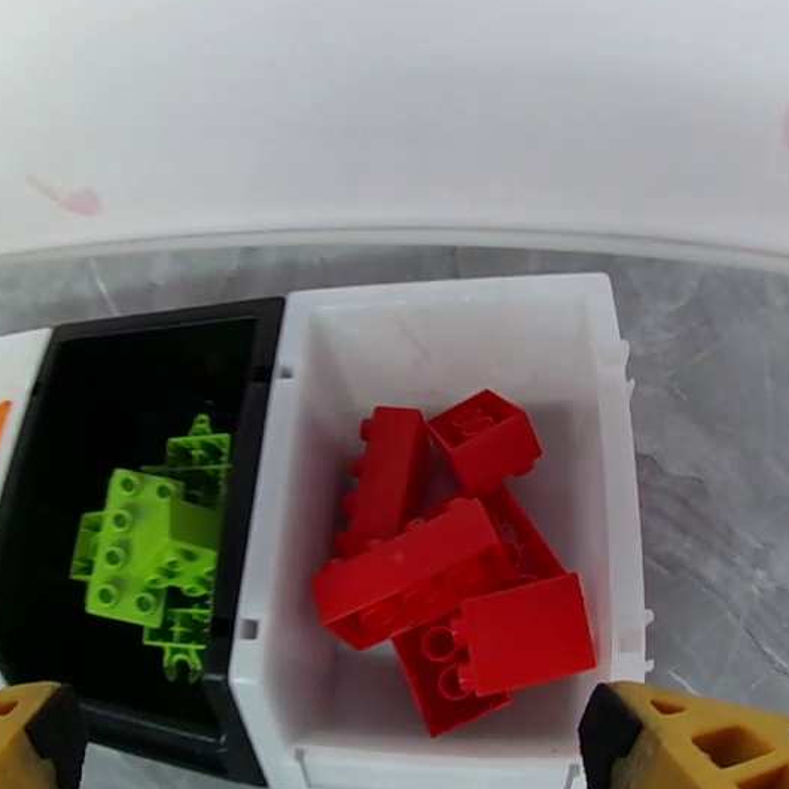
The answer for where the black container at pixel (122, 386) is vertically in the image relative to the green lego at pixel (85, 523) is up.
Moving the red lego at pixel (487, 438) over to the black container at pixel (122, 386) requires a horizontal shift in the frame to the left.
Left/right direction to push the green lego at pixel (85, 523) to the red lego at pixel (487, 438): right.
